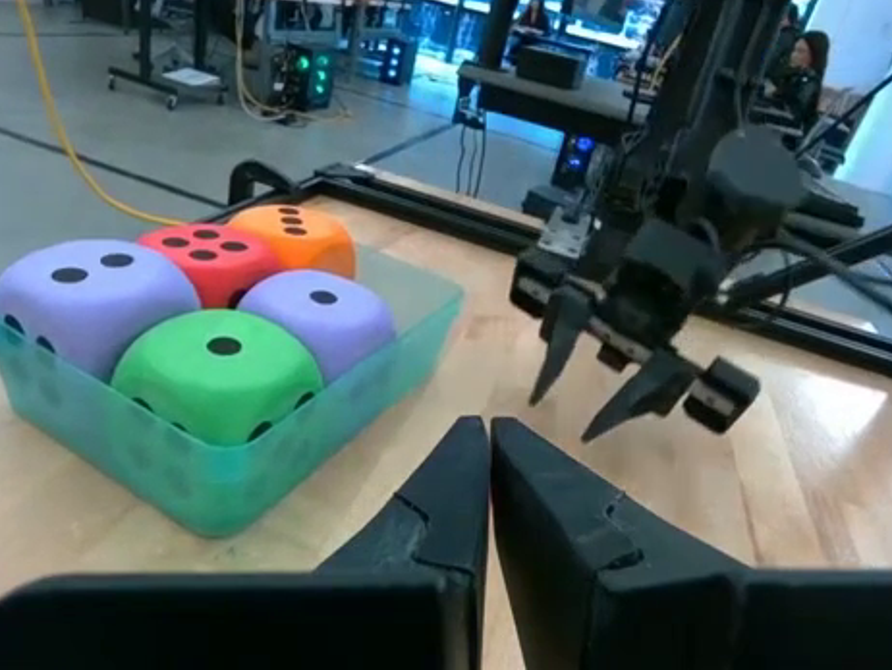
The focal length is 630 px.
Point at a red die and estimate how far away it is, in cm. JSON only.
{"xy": [221, 255], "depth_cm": 38.8}
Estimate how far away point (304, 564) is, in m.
0.306
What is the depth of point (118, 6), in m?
5.136
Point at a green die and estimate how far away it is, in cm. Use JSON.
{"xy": [217, 369], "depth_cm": 29.3}
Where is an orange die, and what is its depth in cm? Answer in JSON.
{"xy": [306, 236], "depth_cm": 44.3}
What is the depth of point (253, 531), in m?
0.317
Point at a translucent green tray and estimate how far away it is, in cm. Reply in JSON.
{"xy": [213, 485], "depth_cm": 28.8}
